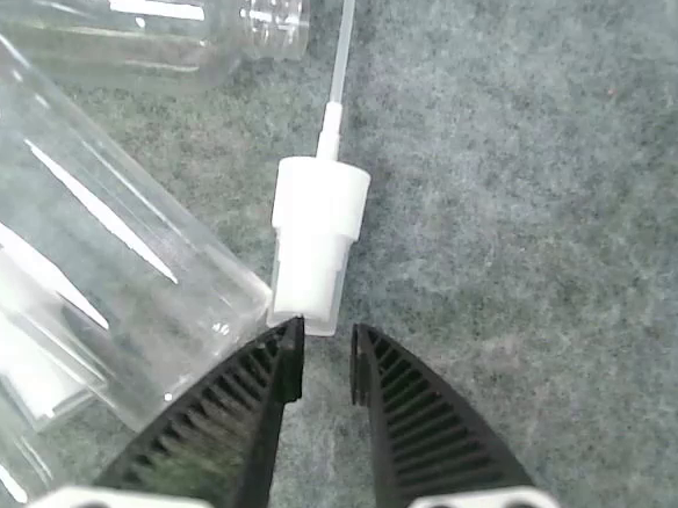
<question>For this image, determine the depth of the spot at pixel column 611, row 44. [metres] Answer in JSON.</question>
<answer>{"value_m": 0.145}</answer>
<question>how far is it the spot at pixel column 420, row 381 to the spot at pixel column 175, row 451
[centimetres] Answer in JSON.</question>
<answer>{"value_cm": 4.8}</answer>
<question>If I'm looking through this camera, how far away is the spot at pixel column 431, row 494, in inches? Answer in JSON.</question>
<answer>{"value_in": 3.1}</answer>
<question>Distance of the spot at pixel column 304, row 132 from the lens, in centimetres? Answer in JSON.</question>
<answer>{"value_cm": 14.8}</answer>
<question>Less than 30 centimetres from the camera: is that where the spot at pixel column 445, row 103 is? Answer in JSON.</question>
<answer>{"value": true}</answer>
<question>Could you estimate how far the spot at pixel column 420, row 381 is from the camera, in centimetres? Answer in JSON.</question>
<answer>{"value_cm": 10.7}</answer>
